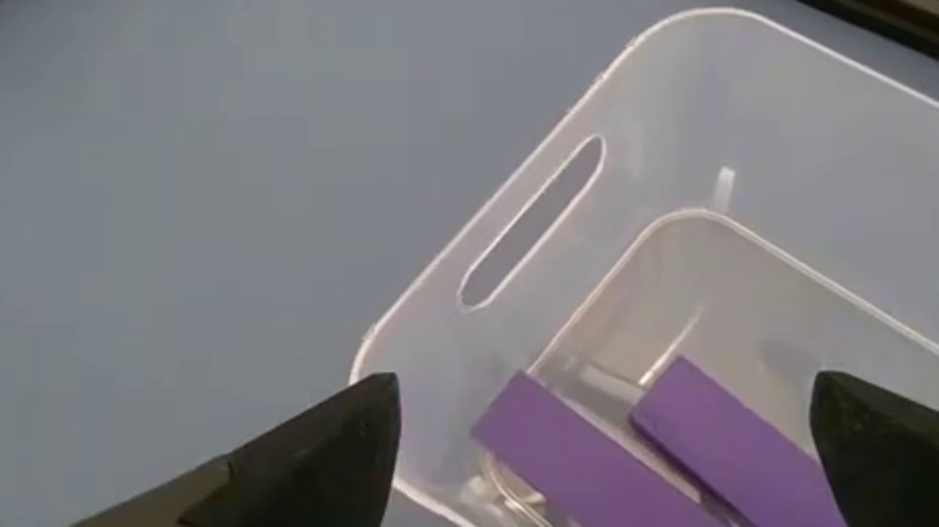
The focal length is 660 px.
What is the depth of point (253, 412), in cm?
22.5
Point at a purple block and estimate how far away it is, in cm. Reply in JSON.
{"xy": [648, 525], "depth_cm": 17.6}
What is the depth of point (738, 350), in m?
0.213
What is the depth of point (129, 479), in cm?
22.1
